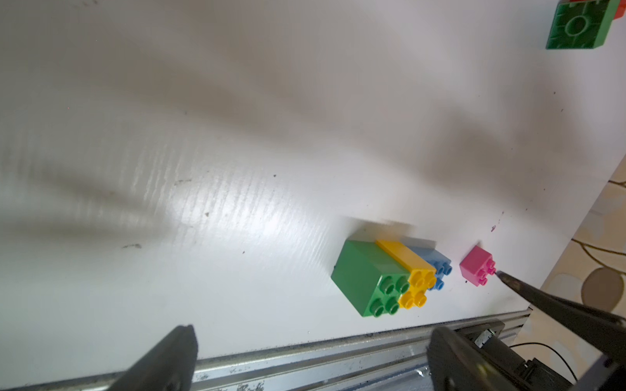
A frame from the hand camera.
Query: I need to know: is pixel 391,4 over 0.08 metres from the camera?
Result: yes
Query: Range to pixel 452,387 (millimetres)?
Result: 81
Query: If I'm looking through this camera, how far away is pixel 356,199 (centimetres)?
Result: 17.6
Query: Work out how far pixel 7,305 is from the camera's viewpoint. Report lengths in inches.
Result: 4.0
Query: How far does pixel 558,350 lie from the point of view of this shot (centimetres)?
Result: 58.4
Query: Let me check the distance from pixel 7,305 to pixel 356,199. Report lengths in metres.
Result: 0.170
